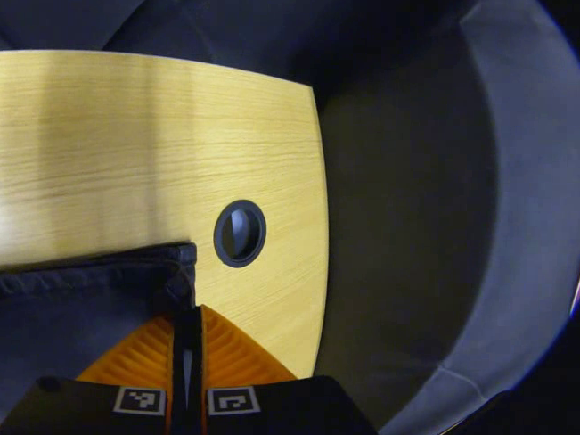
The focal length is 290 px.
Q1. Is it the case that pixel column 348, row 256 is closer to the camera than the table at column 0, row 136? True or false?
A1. false

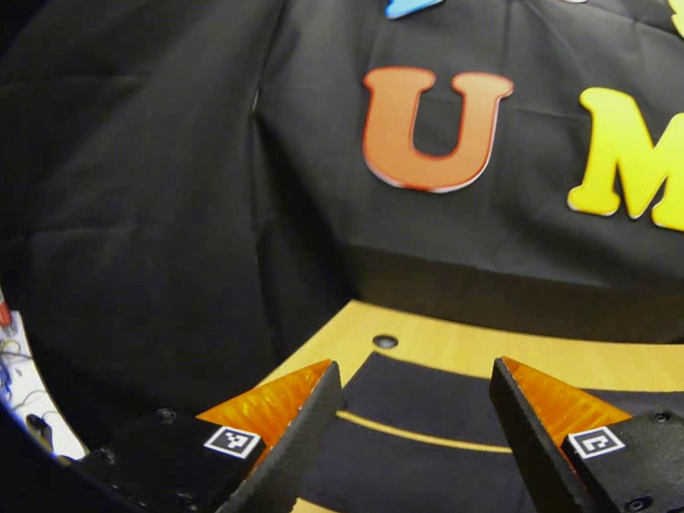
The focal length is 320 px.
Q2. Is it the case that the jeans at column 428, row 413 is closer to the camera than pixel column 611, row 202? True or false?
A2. true

